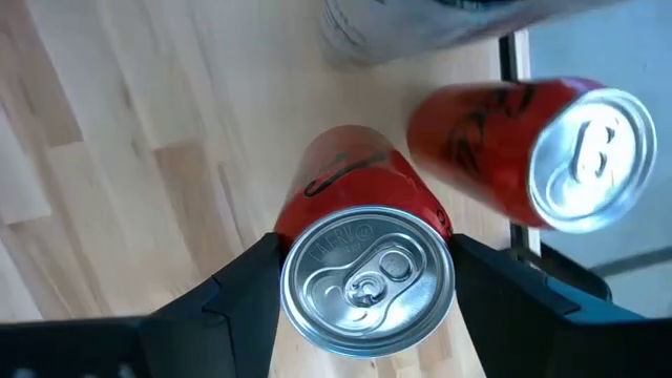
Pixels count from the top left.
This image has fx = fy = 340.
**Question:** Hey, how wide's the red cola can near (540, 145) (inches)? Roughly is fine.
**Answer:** About 2 inches, judging by the image.

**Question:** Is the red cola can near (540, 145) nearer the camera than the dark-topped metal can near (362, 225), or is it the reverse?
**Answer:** The dark-topped metal can is closest.

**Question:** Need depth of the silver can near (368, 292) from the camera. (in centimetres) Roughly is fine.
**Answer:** 10 centimetres from the camera.

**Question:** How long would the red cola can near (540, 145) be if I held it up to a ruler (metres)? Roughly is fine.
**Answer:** Approximately 0.13 metres.

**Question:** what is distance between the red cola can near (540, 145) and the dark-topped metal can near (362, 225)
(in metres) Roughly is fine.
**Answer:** Straight line: 0.08 metres.

